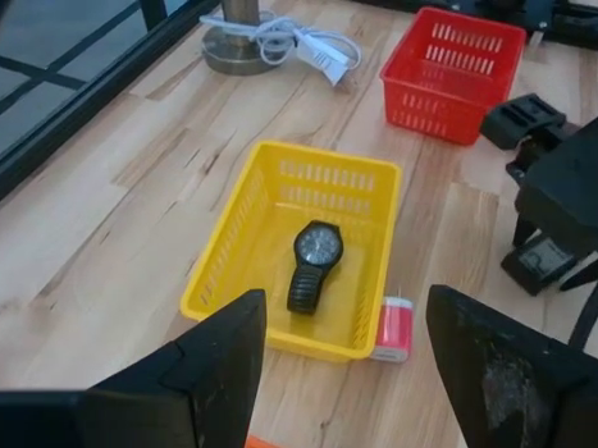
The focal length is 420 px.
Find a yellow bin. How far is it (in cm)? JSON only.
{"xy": [273, 277], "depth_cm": 31.4}
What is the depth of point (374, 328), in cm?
23.1
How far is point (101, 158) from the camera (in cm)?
38.7
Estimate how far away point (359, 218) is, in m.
0.34
